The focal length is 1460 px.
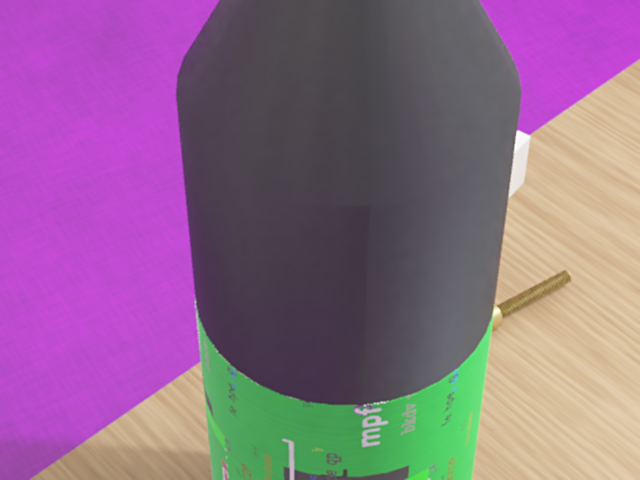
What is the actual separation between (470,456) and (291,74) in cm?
17.2

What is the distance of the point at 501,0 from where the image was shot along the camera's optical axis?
0.777m

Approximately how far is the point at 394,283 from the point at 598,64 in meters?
0.407

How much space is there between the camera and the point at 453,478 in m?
0.453

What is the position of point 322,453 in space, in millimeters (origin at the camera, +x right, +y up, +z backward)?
(1, -61, -416)

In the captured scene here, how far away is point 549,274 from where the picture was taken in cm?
64.1

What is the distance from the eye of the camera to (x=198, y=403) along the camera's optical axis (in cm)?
59.3

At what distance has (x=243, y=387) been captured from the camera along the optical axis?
41.1cm

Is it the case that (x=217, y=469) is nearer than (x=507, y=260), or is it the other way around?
(x=217, y=469)

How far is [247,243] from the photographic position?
364 millimetres

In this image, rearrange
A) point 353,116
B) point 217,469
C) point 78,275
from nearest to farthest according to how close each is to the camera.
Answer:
point 353,116, point 217,469, point 78,275

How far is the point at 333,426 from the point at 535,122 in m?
0.339

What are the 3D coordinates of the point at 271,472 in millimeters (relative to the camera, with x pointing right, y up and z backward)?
(-14, -69, -433)

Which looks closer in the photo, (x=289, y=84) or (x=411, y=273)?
(x=289, y=84)

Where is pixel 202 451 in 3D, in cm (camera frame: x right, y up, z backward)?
(-4.6, -8.3, -57.7)

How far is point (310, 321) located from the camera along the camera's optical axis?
375 millimetres

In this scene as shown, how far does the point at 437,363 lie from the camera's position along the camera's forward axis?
398 mm

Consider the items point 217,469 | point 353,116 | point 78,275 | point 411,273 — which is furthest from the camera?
point 78,275

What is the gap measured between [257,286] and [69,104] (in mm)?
371

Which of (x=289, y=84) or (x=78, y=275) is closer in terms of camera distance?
(x=289, y=84)

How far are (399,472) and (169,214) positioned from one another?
269mm

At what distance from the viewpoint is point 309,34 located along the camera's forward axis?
0.332 metres

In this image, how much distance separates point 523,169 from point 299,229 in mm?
337
